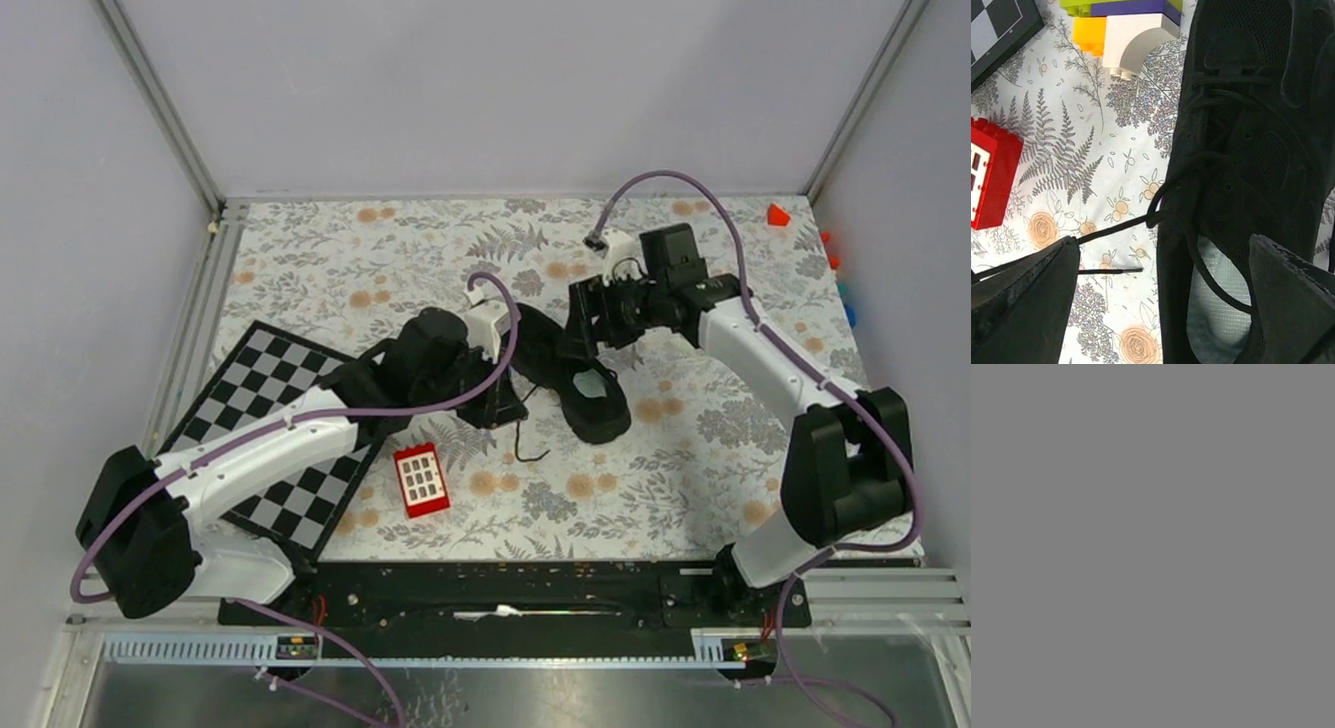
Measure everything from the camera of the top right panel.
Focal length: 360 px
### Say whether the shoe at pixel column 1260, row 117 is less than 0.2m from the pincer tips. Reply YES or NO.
YES.

